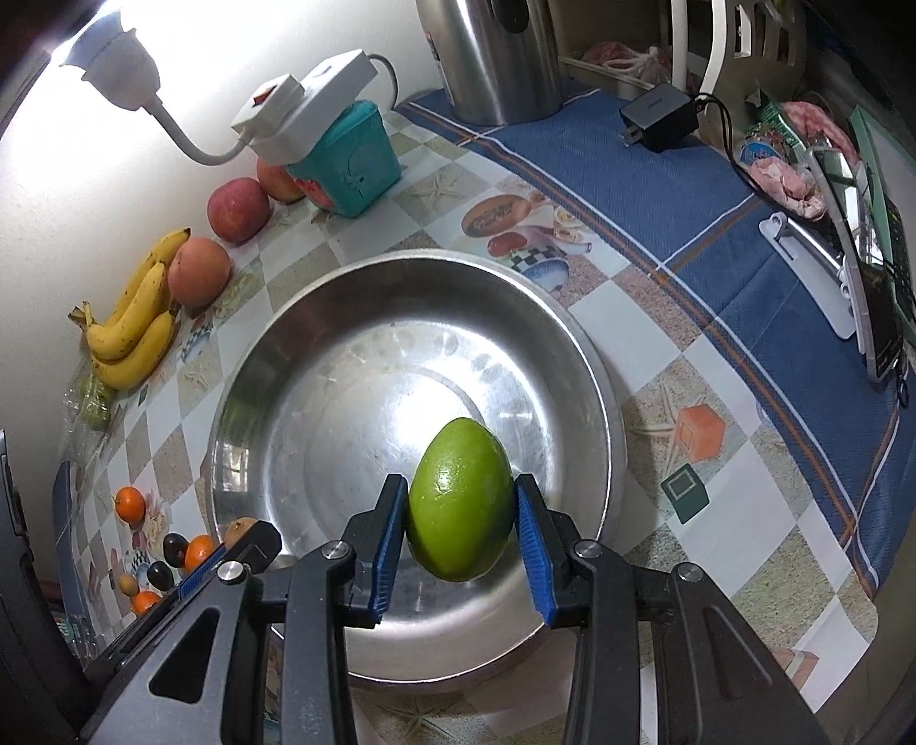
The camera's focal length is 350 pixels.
The real-world width of the green fruit is close to 3 cm.
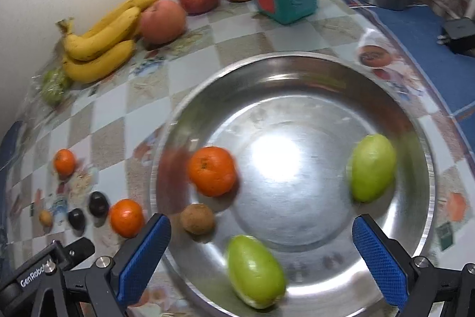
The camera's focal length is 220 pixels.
The real-world width of the small brown fruit is close to 3 cm.
